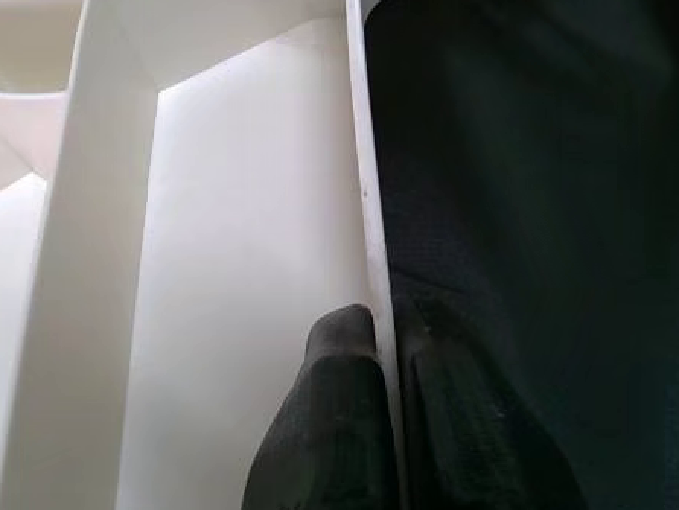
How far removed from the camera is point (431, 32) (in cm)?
21.1

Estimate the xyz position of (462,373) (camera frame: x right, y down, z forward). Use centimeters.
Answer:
(1.4, 1.3, 6.9)

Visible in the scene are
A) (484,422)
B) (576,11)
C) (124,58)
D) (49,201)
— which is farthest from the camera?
(576,11)

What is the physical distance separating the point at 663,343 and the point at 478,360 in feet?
0.33

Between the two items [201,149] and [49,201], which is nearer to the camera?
[49,201]

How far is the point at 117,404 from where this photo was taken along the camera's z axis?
13.5 cm

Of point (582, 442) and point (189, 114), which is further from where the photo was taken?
point (189, 114)

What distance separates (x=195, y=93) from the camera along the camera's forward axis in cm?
18.2

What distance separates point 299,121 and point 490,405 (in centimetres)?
11.8

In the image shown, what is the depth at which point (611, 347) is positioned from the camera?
0.15 meters

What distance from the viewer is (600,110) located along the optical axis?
19.2cm

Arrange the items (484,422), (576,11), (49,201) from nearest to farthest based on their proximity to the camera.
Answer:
(484,422)
(49,201)
(576,11)

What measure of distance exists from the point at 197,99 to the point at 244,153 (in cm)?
2.8

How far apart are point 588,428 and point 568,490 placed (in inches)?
3.65

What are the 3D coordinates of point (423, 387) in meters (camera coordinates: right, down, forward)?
(0.009, 0.015, 0.069)

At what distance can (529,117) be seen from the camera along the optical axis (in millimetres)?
193

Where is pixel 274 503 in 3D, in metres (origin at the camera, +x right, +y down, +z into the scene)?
(-0.007, 0.025, 0.061)

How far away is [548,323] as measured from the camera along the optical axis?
157 millimetres

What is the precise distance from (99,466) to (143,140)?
0.292 feet

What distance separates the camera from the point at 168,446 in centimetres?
13.0

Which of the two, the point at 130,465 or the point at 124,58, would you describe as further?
the point at 124,58

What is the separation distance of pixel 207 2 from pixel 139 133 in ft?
0.14

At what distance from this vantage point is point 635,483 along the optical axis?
0.14 m
